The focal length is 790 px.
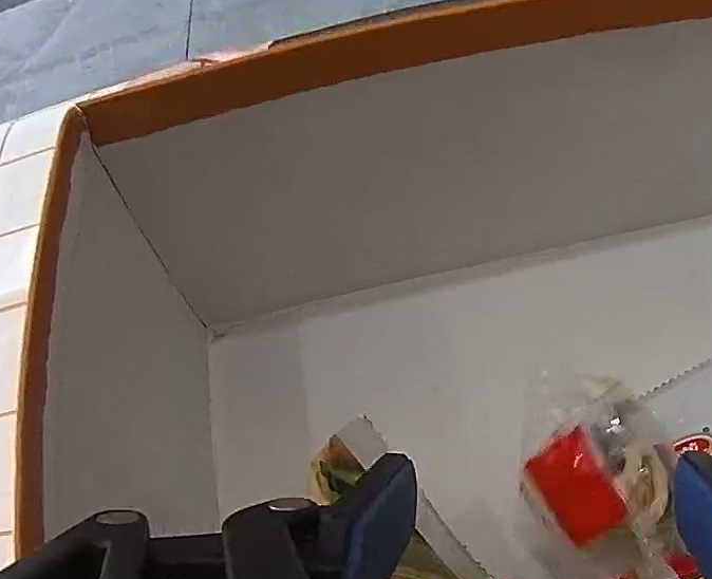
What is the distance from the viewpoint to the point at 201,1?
1.15 m

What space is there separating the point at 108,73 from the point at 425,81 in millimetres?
1013

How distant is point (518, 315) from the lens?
0.27 metres

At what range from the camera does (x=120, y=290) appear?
217 millimetres

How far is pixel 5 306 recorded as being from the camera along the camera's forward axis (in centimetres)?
32.0

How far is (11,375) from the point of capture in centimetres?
30.0

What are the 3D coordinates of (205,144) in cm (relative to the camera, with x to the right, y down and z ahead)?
(-4.4, -4.0, 21.9)

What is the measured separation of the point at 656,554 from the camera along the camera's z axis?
18.3 cm

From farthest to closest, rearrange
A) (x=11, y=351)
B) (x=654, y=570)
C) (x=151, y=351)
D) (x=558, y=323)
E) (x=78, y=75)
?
(x=78, y=75), (x=11, y=351), (x=558, y=323), (x=151, y=351), (x=654, y=570)

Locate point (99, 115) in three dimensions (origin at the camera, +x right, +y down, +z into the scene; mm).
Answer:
(-72, -46, 205)

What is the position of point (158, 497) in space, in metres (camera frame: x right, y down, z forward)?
(-0.056, 0.056, 0.208)

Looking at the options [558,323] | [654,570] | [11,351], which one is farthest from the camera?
[11,351]

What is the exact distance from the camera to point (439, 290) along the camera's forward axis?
0.921 ft

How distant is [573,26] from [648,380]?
119mm

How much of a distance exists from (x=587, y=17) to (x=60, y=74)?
1.11 meters

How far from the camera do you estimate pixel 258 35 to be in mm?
1077

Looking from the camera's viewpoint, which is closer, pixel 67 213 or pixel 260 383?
pixel 67 213

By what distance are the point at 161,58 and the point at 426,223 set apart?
947 millimetres

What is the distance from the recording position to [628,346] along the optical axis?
0.831ft

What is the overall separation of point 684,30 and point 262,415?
18.4 cm

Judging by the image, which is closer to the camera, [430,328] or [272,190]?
[272,190]

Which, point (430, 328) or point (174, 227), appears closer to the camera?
point (174, 227)

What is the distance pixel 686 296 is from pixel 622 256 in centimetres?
2.8
